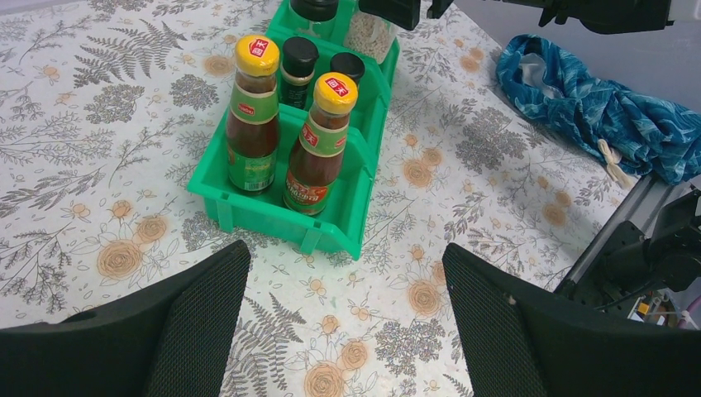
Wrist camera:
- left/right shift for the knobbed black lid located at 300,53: 0.056 m left
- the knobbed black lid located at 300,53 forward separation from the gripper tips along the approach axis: 0.298 m
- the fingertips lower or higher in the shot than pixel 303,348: higher
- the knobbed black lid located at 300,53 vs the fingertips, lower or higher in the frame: higher
